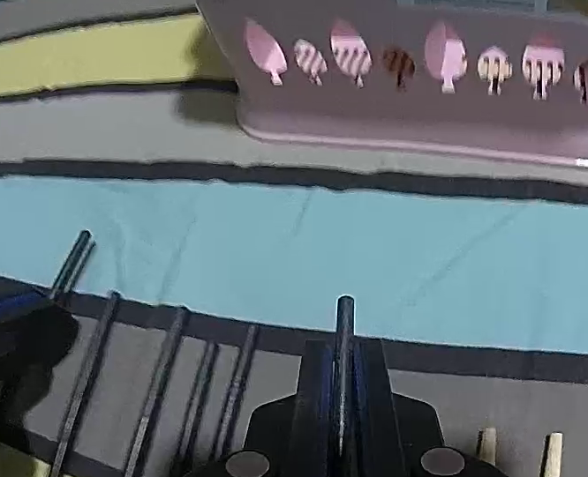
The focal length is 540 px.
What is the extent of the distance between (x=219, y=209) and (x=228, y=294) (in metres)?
0.031

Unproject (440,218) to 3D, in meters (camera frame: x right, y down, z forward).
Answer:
(0.041, -0.006, 0.151)

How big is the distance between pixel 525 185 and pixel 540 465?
0.079 m

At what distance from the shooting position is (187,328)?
156 mm

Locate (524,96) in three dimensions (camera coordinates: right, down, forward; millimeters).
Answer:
(65, -40, 141)

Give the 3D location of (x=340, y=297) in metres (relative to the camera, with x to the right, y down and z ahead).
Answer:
(0.013, 0.016, 0.148)

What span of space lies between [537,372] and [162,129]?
157 millimetres

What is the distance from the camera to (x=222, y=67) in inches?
8.50

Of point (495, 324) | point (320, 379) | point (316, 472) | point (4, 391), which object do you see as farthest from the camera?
point (4, 391)

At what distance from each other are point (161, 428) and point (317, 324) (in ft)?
0.174

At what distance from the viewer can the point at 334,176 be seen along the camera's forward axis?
168 mm

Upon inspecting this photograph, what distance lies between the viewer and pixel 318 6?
137mm

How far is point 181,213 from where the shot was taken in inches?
6.99

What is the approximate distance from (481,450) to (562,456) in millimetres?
20

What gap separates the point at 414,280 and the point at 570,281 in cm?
4.3

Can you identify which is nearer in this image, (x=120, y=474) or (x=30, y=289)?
(x=120, y=474)

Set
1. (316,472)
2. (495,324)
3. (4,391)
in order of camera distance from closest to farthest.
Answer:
1. (316,472)
2. (495,324)
3. (4,391)

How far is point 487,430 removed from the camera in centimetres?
11.8

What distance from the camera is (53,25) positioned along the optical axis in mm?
282

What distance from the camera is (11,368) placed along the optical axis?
0.141 meters

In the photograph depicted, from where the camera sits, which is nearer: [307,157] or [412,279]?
[412,279]

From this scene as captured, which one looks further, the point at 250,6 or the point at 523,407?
the point at 250,6

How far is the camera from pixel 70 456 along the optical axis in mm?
145
